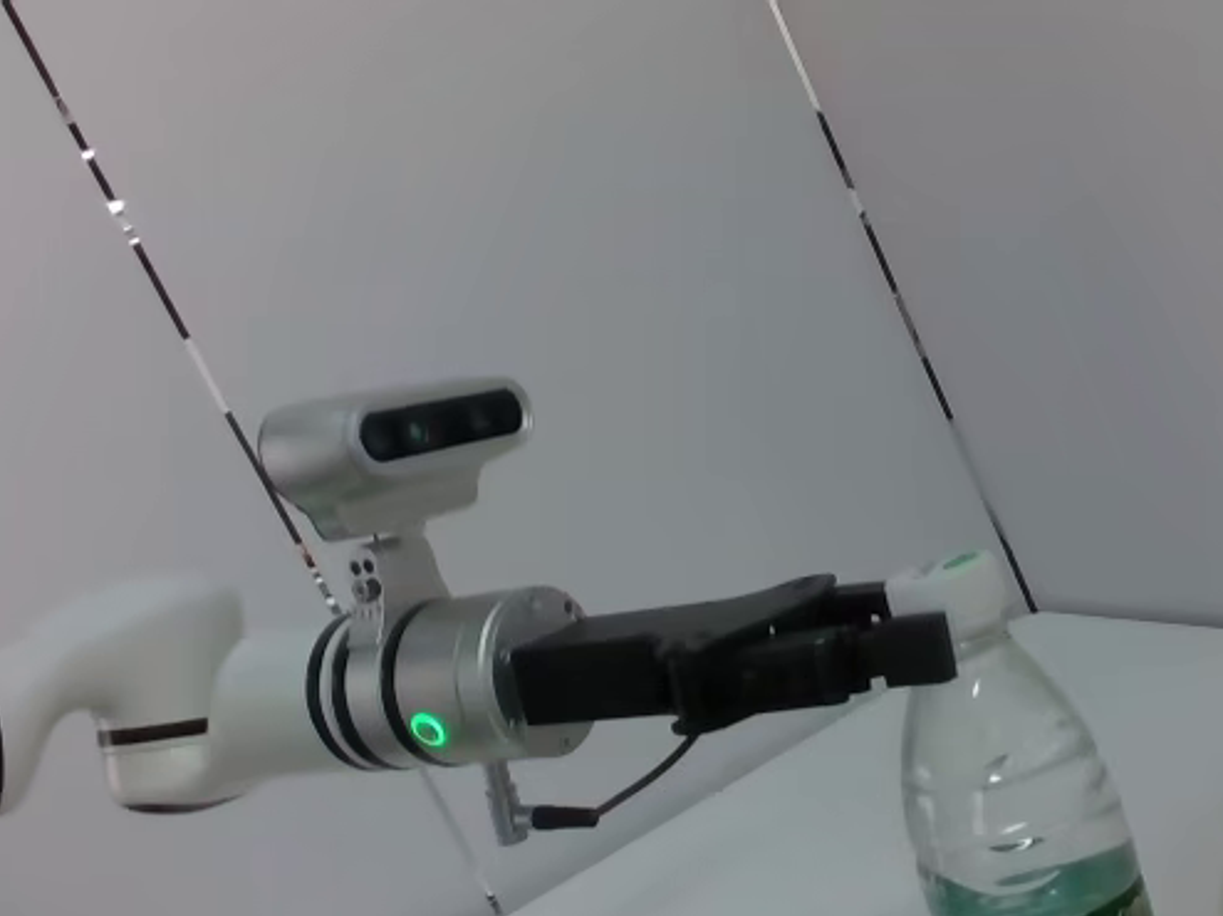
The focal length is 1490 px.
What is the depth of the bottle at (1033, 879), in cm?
38.3
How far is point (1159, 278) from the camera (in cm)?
73.3
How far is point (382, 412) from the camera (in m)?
0.458
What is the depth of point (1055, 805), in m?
0.382
